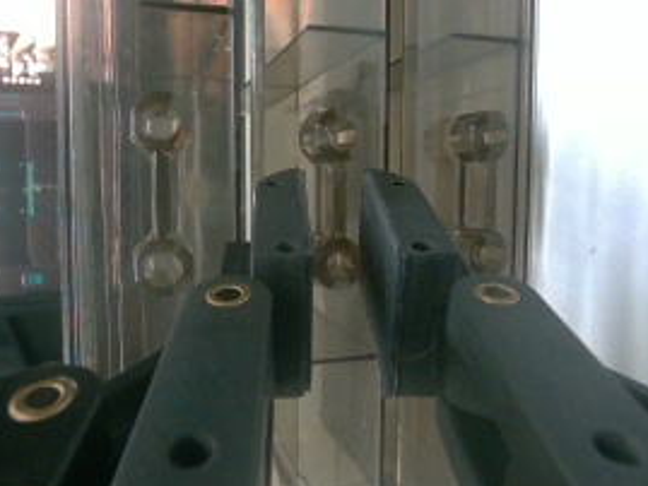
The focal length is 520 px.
camera to the point at (x=490, y=58) distance pls
Measure in centimetres. No need to be exact.
11 cm
6 cm: is the point at (x=482, y=44) farther than that from the camera? (Y/N)
Y
How far would I have to move to get from the point at (x=482, y=44) to the point at (x=627, y=306) in a straight line (centimetres)? No need to be exact.
6 cm
How far from the camera would you say the point at (x=39, y=123) is (centimetres)? No need to be exact.
134 cm
What's the depth to the point at (x=591, y=20) (centimetres)? No need to be exact.
11 cm
Could you check if the point at (x=627, y=306) is closer to the camera than 20 cm? (Y/N)
Y
Length of the straight line joining the point at (x=490, y=58) and the point at (x=39, y=123) (centimetres)? No need to be exact.
148 cm
